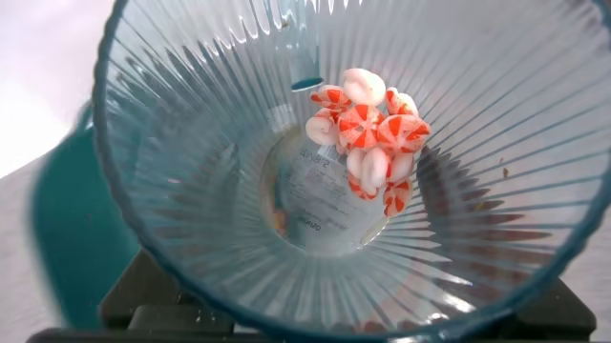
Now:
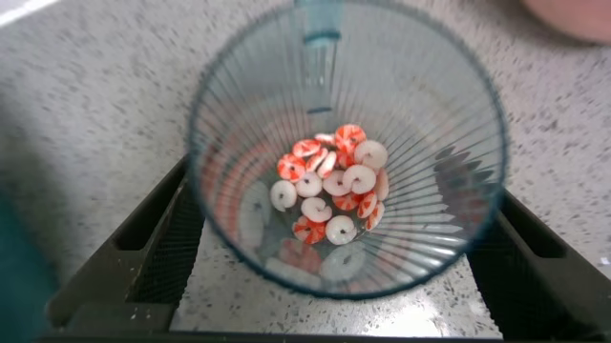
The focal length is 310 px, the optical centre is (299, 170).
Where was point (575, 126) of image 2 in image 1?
out of view
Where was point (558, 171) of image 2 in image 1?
out of view
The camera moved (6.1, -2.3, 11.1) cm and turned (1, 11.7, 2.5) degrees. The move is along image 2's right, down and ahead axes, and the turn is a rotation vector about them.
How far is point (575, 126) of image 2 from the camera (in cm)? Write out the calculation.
Match in image 1: out of view, so can't triangulate
Depth ≈ 18.9 cm
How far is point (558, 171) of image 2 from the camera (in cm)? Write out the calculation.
Match in image 1: out of view, so can't triangulate
Depth ≈ 18.3 cm
